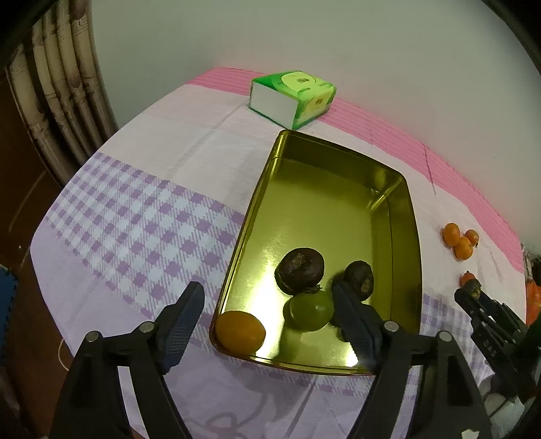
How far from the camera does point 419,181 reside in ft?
1.003

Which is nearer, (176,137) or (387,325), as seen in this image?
(387,325)

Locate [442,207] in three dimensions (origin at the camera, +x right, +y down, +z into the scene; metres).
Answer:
(0.322, -0.041, 0.287)

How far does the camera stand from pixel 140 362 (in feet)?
0.162

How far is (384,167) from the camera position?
227 millimetres

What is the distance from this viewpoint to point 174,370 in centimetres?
13.6

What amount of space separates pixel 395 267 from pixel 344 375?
14.3cm

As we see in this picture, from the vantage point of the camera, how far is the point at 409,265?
18.1 cm

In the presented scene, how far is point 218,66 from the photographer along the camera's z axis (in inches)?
16.50

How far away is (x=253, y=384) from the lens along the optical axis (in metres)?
0.142

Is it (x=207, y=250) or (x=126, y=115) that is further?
(x=126, y=115)

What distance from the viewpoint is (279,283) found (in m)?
0.187

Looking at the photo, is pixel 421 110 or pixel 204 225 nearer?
pixel 204 225

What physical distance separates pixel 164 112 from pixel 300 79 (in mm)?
239

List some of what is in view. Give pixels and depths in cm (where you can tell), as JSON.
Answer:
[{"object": "orange fruit", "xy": [240, 330], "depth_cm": 13.4}, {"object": "green fruit", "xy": [309, 309], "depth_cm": 15.1}, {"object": "gold tin tray", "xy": [399, 188], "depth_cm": 22.9}, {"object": "green tissue box", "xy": [294, 96], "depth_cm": 25.1}, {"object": "curtain", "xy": [61, 101]}]

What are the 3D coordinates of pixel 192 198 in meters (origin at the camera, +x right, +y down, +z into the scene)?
(-0.083, -0.034, 0.215)

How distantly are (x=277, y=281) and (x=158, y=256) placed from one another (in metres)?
0.116

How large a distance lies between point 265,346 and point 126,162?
0.924 feet
